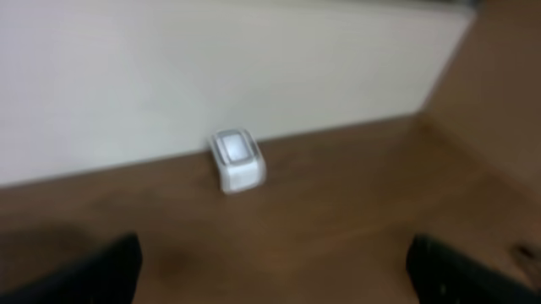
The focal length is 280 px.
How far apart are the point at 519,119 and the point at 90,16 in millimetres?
1070

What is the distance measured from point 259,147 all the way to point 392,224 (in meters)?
0.374

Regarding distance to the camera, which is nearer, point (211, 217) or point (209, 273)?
point (209, 273)

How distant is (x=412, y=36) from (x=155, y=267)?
838 millimetres

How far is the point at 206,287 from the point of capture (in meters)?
0.457

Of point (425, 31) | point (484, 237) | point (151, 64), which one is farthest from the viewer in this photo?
point (425, 31)

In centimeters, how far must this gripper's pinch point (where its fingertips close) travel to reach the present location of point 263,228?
47.9

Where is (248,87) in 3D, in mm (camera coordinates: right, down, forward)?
(-53, -148, 622)

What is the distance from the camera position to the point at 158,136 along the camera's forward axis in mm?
597

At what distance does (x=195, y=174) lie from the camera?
2.083 ft

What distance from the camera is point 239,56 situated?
1.841 ft

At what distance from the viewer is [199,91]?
571 mm

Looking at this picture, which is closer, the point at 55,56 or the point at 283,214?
the point at 55,56

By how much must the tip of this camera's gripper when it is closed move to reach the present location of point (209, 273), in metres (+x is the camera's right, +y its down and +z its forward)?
(-0.109, 0.176, 0.380)

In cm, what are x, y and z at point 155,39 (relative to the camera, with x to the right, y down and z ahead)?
(-20.1, -19.5, 46.8)

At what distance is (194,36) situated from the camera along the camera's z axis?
0.495 m

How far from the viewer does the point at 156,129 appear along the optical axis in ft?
1.912

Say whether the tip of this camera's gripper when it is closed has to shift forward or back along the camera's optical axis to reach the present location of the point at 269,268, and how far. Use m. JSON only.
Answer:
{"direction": "forward", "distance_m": 0.404}

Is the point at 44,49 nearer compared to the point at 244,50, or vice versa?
the point at 44,49

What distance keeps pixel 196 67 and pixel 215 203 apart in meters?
0.281

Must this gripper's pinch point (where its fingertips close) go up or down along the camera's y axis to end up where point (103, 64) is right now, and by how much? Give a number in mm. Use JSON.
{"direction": "up", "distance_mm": 181}

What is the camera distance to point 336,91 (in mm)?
765

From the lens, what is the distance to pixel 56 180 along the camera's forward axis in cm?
56.1

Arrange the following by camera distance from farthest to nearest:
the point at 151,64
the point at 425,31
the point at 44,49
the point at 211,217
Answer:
the point at 425,31 > the point at 211,217 > the point at 151,64 > the point at 44,49

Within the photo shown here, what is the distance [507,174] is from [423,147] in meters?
0.258

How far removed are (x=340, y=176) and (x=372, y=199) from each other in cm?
9.6

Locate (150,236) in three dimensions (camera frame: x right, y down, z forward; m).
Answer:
(-0.227, 0.155, 0.507)
